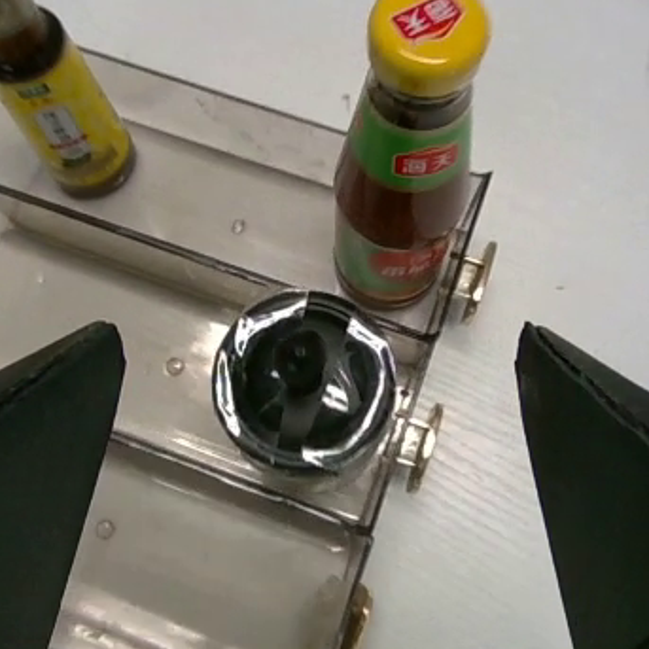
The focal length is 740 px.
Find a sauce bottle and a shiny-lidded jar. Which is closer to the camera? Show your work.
Sauce bottle: pixel (405, 156), depth ≈ 23.5 cm
Shiny-lidded jar: pixel (303, 364), depth ≈ 21.3 cm
Depths: 21.3 < 23.5
Closer to the camera: shiny-lidded jar
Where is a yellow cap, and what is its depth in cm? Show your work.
Location: (430, 31)
Endpoints: (368, 36), (489, 36)
Size in the image = 489 − 368 = 121 px
Actual size ≈ 3.3 cm
Distance = focal length × actual size / size in the image = 740 × 3.3 / 121 = 20.2 cm
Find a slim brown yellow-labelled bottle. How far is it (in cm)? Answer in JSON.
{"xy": [27, 55], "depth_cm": 28.3}
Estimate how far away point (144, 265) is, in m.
0.374
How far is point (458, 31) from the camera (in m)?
0.198
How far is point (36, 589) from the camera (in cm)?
11.1
